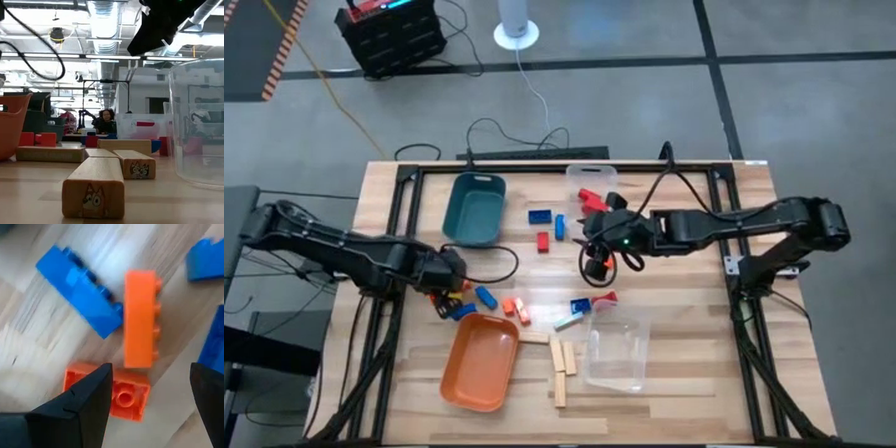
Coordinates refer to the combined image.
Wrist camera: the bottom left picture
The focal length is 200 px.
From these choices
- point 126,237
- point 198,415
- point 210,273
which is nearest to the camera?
point 210,273

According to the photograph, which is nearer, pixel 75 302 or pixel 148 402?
pixel 75 302

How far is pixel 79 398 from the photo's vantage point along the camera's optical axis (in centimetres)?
6.8

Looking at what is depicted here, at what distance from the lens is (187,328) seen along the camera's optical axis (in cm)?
16.1

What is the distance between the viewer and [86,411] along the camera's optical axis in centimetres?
6.5

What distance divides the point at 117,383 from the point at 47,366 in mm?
65

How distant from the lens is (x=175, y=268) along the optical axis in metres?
0.15

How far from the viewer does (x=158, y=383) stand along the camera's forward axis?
0.17 m

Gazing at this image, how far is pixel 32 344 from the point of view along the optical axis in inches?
6.89

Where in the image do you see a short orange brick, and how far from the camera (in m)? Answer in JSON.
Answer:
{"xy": [120, 395], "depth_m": 0.156}

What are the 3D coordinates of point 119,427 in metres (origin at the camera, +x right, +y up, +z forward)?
(0.007, -0.084, 0.183)

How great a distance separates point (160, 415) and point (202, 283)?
120mm

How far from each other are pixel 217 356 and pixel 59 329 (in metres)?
0.12

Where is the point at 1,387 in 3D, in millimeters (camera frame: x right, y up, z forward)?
(-96, -45, 185)

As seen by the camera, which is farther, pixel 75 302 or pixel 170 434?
pixel 170 434

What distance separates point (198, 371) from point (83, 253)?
12.1 cm

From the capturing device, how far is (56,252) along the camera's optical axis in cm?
12.7

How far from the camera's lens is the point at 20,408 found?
0.19 metres

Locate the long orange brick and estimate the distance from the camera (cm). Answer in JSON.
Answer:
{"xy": [140, 318], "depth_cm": 13.2}
